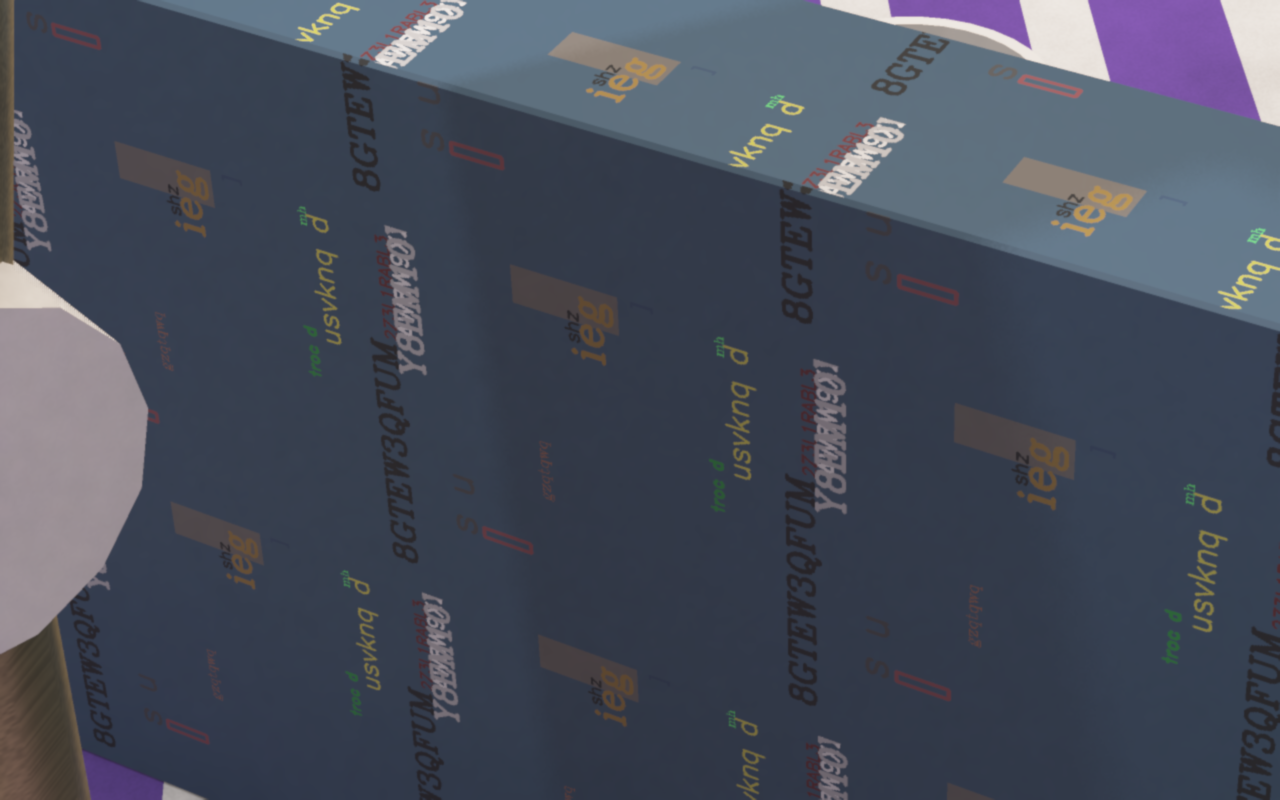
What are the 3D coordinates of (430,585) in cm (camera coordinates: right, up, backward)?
(-3.9, -3.5, -66.0)

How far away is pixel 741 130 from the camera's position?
570mm

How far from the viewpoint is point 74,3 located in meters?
0.621

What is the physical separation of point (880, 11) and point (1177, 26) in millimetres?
81

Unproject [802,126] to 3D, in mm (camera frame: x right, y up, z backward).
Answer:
(26, 44, -571)

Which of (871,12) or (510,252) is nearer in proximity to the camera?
(510,252)

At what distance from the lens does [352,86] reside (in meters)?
0.596

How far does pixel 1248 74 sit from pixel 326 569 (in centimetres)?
37.0

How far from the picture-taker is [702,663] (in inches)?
24.90

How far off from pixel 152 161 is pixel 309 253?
0.113ft

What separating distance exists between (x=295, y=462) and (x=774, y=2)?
0.433ft

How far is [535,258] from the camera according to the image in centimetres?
59.7

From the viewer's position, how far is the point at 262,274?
63.5 cm

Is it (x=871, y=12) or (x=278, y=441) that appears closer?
(x=278, y=441)

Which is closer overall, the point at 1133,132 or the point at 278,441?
the point at 1133,132

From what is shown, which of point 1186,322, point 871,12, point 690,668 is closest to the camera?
point 1186,322

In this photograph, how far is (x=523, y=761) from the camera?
0.675 meters

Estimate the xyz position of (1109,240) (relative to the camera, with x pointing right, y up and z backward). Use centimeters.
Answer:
(7.2, 2.5, -54.2)

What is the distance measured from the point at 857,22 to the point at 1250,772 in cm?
14.1

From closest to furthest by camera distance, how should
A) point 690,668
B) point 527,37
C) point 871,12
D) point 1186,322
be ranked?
point 1186,322 < point 527,37 < point 690,668 < point 871,12

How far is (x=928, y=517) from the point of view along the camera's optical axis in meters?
0.583

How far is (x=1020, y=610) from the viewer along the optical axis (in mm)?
584

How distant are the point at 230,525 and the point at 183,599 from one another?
0.029 meters
